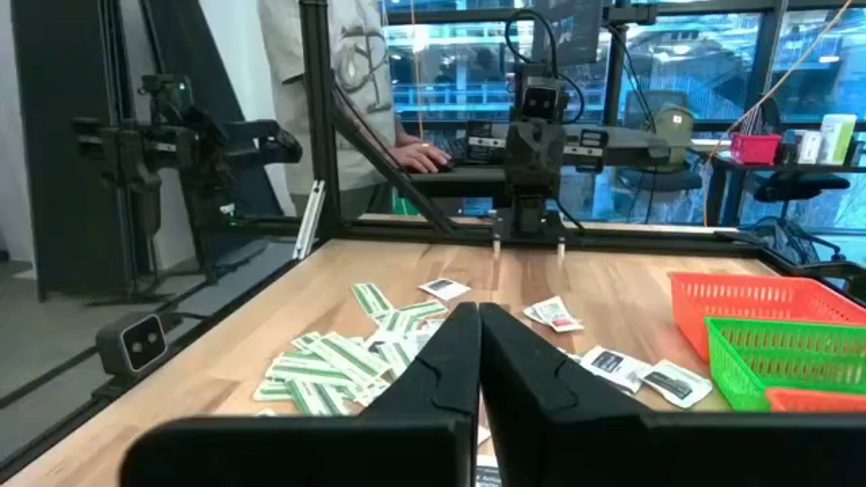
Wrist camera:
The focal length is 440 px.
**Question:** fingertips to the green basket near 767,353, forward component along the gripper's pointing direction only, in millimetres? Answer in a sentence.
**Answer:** Counting only the direction the gripper points, the green basket near 767,353 is ahead of the jaw tips by 237 millimetres.

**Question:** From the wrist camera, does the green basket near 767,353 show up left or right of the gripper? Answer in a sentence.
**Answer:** Relative to my fingers, the green basket near 767,353 is on my right.

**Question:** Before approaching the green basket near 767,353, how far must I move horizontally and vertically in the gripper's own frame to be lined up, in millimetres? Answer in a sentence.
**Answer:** The in-plane displacement from the gripper axis to the green basket near 767,353 amounts to 283 millimetres to the right and 173 millimetres down.

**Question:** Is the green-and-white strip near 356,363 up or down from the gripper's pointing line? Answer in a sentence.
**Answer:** To aim directly at the green-and-white strip near 356,363, the end effector must shift, in its own frame, down.

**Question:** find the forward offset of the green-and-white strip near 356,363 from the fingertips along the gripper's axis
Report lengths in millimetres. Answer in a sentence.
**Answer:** For the fingertips to be even with the green-and-white strip near 356,363, the arm must advance 258 millimetres.

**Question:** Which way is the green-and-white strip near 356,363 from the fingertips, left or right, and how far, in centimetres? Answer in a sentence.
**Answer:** The TCP must translate sideways to align with the green-and-white strip near 356,363, by 9.2 centimetres to the left.

